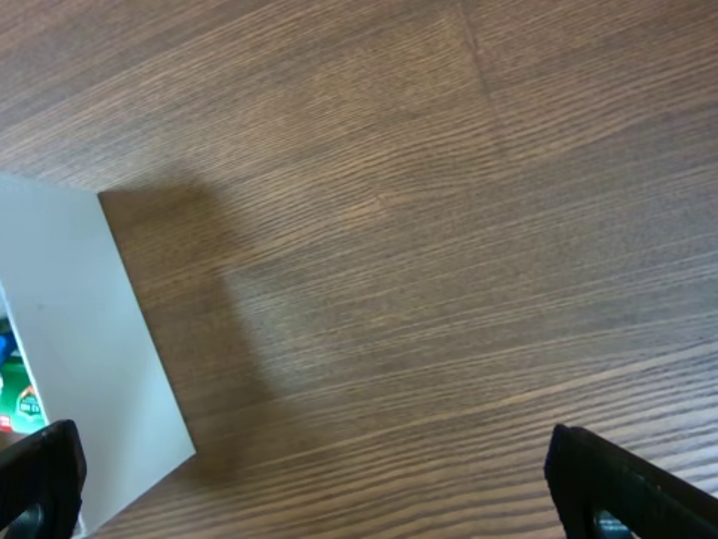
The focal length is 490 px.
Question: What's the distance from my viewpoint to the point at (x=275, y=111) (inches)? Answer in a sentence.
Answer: The point at (x=275, y=111) sits about 11.8in away.

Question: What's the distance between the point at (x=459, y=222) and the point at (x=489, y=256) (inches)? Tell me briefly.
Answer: About 1.0in, straight-line.

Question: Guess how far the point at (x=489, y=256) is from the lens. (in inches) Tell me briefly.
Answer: 11.1in.

